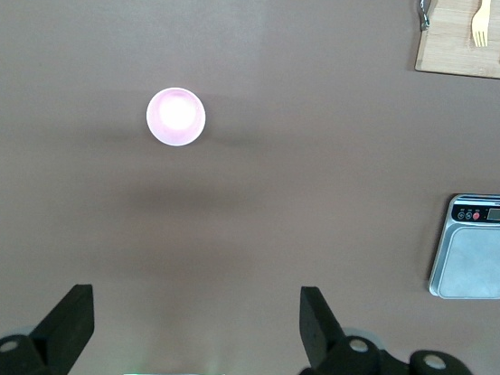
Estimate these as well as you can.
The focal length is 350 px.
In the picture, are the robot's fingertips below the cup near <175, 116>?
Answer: yes
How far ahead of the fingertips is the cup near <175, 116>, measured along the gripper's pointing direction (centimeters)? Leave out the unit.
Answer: 33.0
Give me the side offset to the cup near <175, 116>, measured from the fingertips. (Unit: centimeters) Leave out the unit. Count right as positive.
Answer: -5.2
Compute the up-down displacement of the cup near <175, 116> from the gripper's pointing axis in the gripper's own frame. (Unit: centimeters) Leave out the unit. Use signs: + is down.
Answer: -9.7
